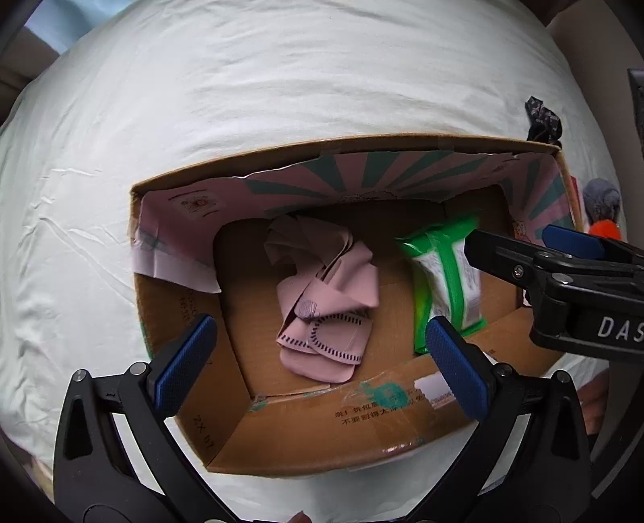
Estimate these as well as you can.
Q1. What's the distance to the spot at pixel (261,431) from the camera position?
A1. Maybe 131 mm.

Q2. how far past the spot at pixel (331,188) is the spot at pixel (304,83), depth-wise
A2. Just about 52 mm.

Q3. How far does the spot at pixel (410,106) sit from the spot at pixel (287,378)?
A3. 277 mm or so.

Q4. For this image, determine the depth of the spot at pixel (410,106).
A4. Close to 207 mm.

